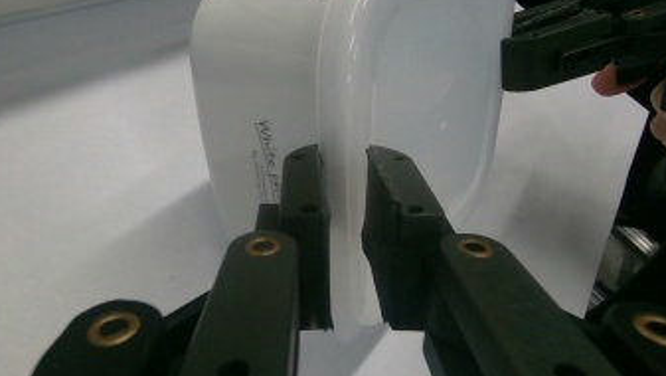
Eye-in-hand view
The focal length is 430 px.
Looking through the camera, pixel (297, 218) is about 8 cm away.
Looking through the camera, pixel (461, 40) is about 18 cm away.
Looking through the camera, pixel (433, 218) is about 8 cm away.
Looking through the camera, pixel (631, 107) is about 45 cm away.
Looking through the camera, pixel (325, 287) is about 9 cm away.
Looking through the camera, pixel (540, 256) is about 26 cm away.
